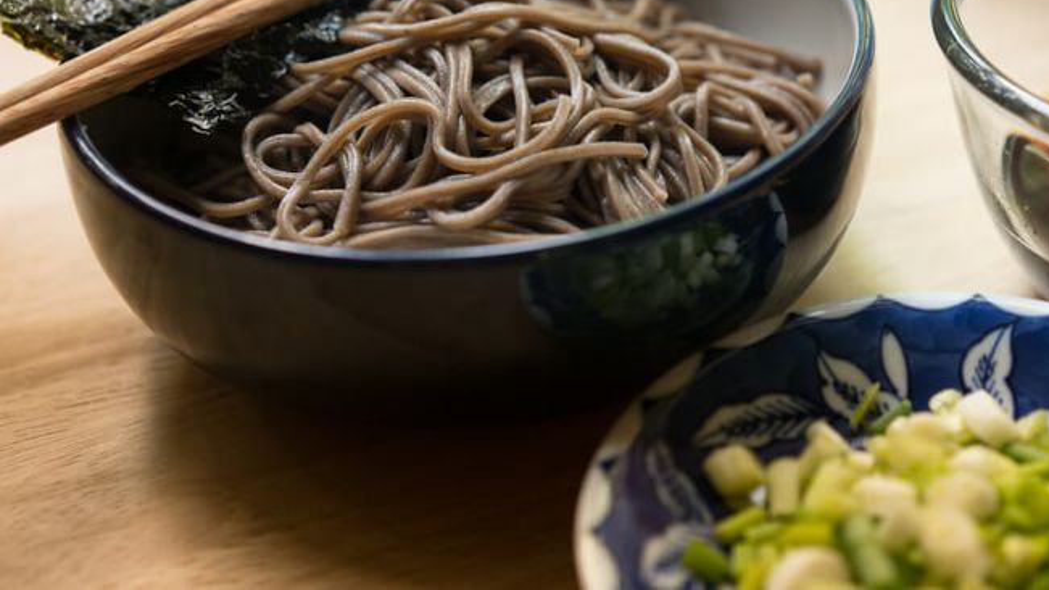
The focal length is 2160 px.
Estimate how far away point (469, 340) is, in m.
0.395
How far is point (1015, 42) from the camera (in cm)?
55.3
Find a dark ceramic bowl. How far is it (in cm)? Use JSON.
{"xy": [519, 284], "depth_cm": 38.9}
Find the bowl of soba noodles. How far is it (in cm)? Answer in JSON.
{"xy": [513, 160], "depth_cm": 43.4}
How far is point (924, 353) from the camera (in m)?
0.419
